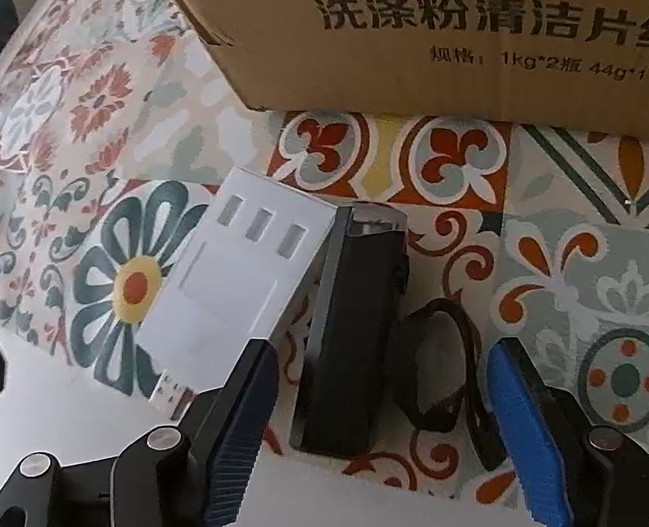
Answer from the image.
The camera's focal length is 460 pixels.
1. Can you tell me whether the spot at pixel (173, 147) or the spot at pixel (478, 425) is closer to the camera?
The spot at pixel (478, 425).
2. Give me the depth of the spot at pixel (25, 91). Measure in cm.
29.5 cm.
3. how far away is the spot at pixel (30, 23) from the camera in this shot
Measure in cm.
35.3 cm.
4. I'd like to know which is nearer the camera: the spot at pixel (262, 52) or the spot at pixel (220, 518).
The spot at pixel (220, 518).
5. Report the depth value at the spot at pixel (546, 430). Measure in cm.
7.7 cm.
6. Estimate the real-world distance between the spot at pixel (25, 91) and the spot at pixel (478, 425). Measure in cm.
37.9 cm.
